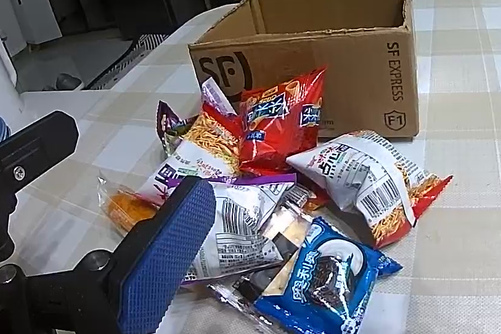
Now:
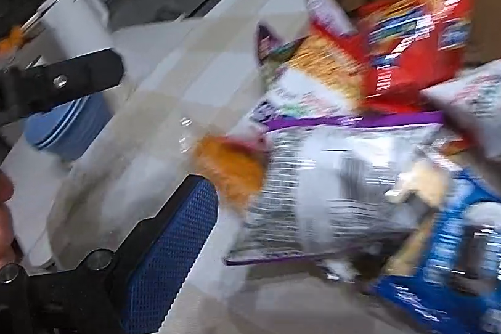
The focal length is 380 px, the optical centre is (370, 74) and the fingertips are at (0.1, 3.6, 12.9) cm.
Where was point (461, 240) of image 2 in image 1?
[316, 267]
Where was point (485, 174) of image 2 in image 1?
[339, 223]
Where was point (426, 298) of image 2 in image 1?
[295, 313]
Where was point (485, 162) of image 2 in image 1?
[338, 213]
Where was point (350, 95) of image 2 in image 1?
[231, 161]
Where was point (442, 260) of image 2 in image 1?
[303, 282]
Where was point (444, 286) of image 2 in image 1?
[307, 302]
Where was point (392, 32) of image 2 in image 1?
[263, 114]
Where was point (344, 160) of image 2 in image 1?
[225, 204]
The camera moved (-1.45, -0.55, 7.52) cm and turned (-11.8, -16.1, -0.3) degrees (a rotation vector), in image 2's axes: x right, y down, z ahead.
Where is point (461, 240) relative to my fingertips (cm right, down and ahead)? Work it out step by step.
In image 1: (316, 267)
Lens distortion: too large to triangulate
Depth ~ 17.3 cm
Right of the camera ~ 4.5 cm
Down from the camera ~ 8.2 cm
From the fingertips = (right, down, depth) - fingertips = (4.5, 8.2, 17.3) - (0.1, 3.6, 12.9) = (4.4, 4.6, 4.4) cm
Between the fingers? no
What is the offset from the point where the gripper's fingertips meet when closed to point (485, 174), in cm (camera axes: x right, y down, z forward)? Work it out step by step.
In image 1: (339, 223)
Lens distortion: too large to triangulate
Depth ~ 22.6 cm
Right of the camera ~ 7.3 cm
Down from the camera ~ 6.3 cm
From the fingertips = (right, down, depth) - fingertips = (7.3, 6.3, 22.6) - (0.1, 3.6, 12.9) = (7.2, 2.7, 9.7) cm
Between the fingers? no
